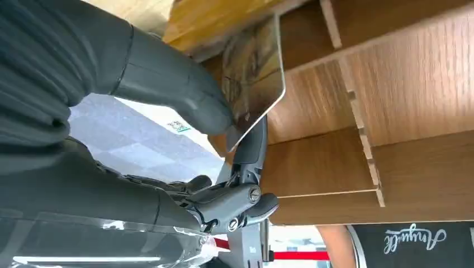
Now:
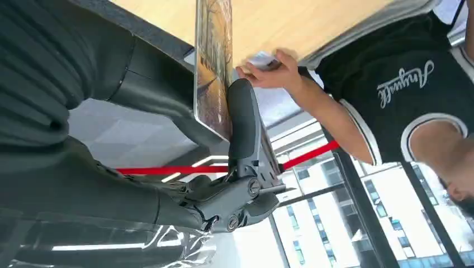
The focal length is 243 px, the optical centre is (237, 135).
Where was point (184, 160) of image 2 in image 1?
hidden
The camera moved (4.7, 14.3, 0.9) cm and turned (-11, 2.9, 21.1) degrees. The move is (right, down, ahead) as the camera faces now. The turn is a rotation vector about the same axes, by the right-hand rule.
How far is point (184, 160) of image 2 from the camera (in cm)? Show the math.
Match in image 1: hidden, so can't triangulate
Depth ≈ 401.3 cm
